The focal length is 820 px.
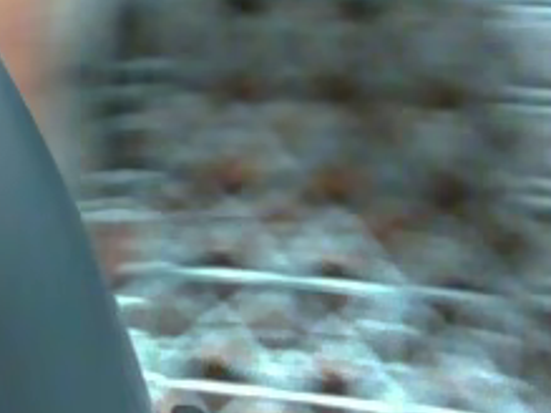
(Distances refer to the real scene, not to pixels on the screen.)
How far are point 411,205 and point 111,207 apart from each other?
0.487 feet

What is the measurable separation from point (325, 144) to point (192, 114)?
0.232ft

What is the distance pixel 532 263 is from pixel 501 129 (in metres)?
0.069

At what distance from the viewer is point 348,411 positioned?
39.4 cm

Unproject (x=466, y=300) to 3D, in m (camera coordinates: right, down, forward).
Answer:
(0.085, 0.044, 0.416)

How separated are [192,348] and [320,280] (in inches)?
2.76

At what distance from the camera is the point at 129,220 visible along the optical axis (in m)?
0.415

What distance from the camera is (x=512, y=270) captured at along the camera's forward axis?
422 millimetres

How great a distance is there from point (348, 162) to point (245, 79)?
0.231 ft

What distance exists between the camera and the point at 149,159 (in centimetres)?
42.8

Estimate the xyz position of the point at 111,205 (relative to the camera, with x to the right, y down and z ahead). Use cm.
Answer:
(-8.4, -0.1, 41.5)

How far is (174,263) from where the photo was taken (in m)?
0.410

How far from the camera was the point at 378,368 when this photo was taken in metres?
0.401

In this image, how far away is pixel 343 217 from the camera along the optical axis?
0.427 meters

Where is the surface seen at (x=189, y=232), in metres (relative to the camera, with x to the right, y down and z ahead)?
(-0.044, 0.013, 0.416)

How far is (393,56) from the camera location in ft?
1.500

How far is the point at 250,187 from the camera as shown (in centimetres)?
42.9

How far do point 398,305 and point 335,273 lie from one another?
0.032 m
